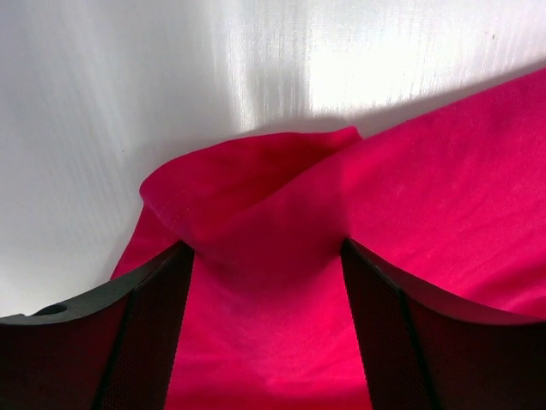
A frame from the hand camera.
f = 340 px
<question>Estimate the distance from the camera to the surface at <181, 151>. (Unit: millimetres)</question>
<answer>138 mm.</answer>
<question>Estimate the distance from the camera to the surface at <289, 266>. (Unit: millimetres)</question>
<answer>146 mm.</answer>
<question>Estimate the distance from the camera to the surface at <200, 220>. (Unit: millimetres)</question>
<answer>132 mm.</answer>
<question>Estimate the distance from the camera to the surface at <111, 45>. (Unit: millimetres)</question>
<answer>116 mm.</answer>
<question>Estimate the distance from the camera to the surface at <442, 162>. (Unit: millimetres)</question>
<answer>145 mm.</answer>
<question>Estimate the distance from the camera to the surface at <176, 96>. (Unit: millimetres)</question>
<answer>128 mm.</answer>
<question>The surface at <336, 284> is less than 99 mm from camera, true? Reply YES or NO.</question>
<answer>NO.</answer>
